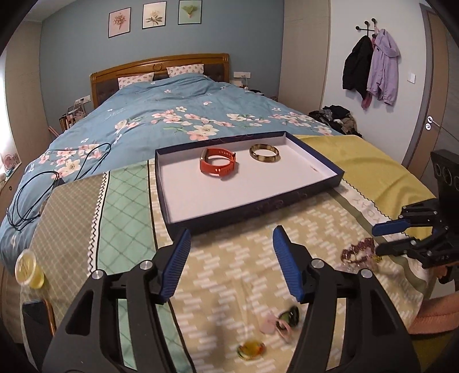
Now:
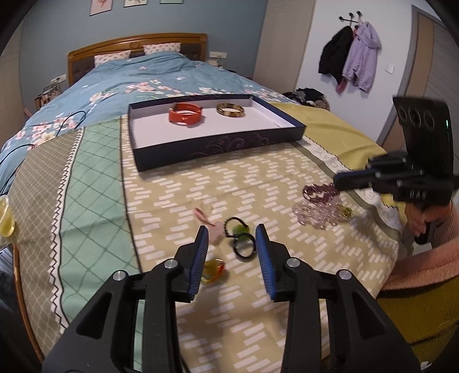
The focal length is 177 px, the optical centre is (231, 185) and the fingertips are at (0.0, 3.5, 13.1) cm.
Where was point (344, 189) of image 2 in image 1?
[383, 254]
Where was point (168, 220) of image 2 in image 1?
[209, 301]
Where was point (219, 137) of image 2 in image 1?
[259, 203]
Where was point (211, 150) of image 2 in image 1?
[250, 215]
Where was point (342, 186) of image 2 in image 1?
[382, 251]
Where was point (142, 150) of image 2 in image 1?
[178, 223]
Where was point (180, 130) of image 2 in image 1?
[213, 184]
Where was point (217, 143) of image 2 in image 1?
[256, 208]
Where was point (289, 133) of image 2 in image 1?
[328, 183]
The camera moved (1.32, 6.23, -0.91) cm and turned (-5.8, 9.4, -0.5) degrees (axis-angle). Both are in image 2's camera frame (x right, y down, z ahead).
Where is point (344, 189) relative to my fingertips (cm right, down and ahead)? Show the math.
Same point in image 1: (383, 254)
Lens distortion: too large to triangulate
Depth ≈ 15.5 cm
Right of the camera ≈ 11.5 cm
Down from the camera ≈ 0.5 cm
From the fingertips = (right, down, depth) - fingertips = (11.5, 0.5, 15.5) - (0.0, 3.5, 13.1) = (11.5, -3.0, 2.4) cm
Between the fingers? no
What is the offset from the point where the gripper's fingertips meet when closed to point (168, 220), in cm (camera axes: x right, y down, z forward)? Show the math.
Same point in image 1: (209, 301)
Lens distortion: too large to triangulate
Depth ≈ 15.5 cm
Right of the camera ≈ -5.9 cm
Down from the camera ≈ 3.3 cm
From the fingertips = (right, down, depth) - fingertips = (-5.9, 3.3, 15.5) - (0.0, 3.5, 13.1) = (-5.9, -0.2, 2.4) cm
Between the fingers? no
